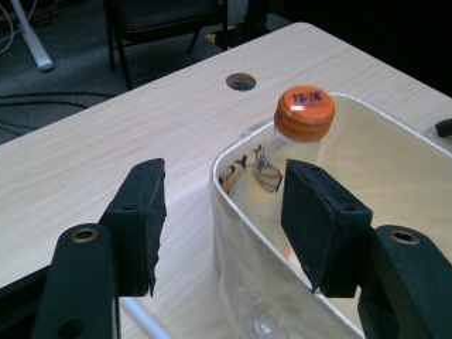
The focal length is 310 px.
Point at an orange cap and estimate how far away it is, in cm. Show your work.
Location: (304, 115)
Edge pixels: (276, 113), (334, 113)
Apparent span = 334 - 276 = 58 px
Actual span ~ 2.9 cm
Depth = focal length * actual span / apparent span = 310 * 2.9 / 58 = 15.5 cm
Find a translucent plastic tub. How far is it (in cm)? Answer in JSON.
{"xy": [427, 194], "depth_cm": 24.6}
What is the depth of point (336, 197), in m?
0.080
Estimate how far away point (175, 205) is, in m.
0.361
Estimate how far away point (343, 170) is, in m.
0.305
